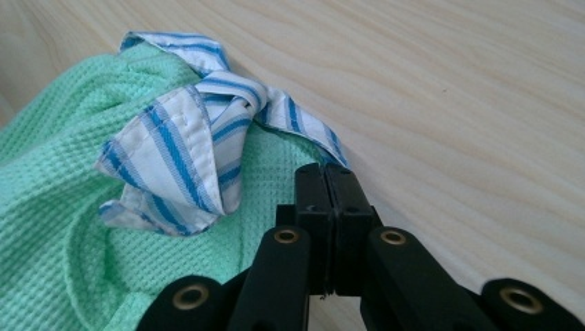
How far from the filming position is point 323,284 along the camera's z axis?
0.076 m

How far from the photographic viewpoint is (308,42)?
0.172m

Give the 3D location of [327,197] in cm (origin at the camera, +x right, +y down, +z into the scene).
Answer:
(0.9, 0.9, 8.0)

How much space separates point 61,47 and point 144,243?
0.524 feet

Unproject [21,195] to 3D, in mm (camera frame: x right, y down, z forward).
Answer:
(-77, 8, 84)

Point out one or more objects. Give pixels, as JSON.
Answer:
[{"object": "striped collar", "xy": [178, 151]}]

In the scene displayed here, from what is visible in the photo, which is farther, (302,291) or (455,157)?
(455,157)

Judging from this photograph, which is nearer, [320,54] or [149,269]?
[149,269]

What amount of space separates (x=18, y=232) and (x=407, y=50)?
0.183 meters

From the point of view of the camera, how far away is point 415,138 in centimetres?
14.0

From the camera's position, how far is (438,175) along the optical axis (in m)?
0.131

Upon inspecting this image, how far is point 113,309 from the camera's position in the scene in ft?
0.290

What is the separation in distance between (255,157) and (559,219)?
0.123m

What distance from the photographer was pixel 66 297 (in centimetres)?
8.6

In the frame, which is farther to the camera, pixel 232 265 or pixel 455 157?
pixel 455 157

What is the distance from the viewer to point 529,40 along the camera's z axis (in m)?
0.164

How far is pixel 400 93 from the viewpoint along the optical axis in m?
0.152

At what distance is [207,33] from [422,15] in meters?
0.129
